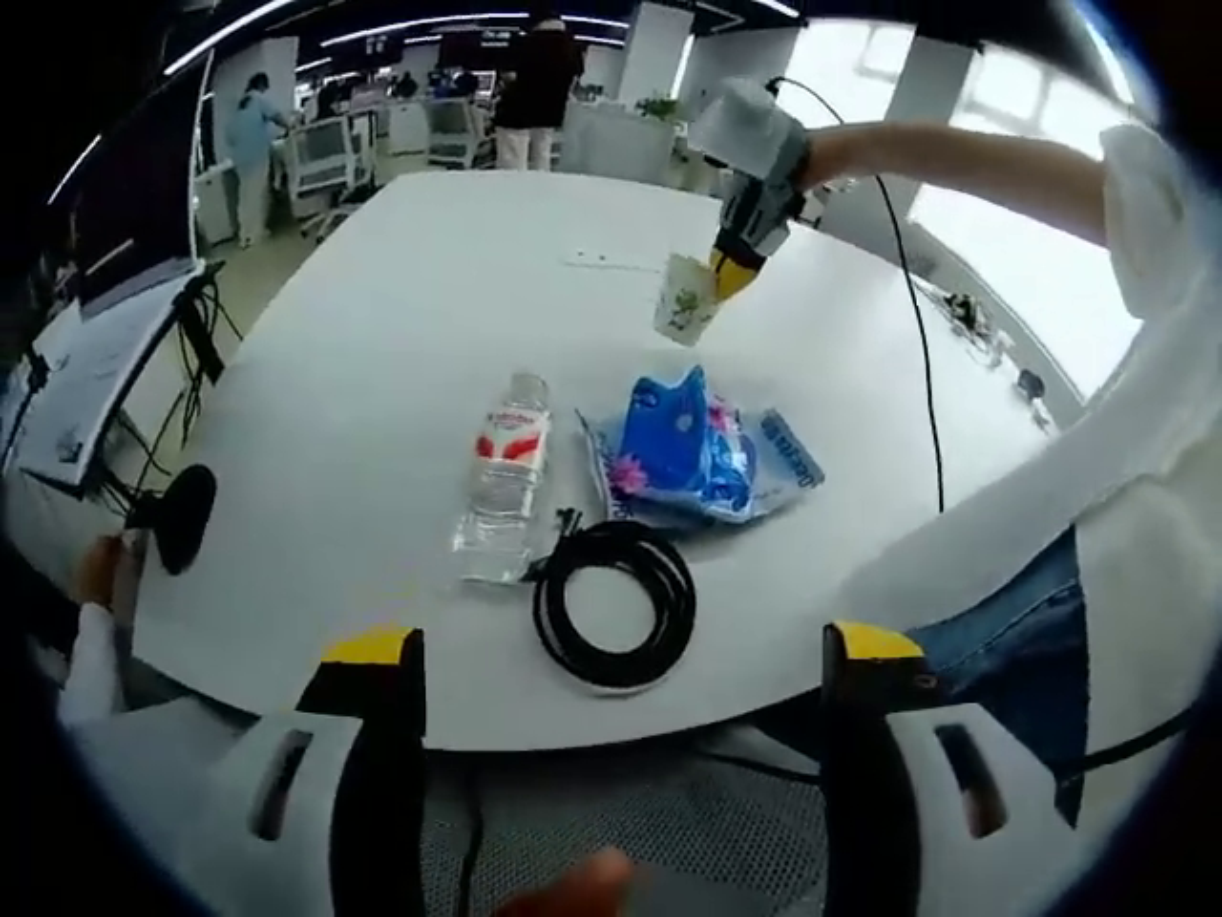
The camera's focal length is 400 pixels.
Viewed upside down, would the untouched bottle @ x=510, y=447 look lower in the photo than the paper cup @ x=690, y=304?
no
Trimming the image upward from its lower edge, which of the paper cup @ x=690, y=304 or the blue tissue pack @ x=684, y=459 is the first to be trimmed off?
the blue tissue pack
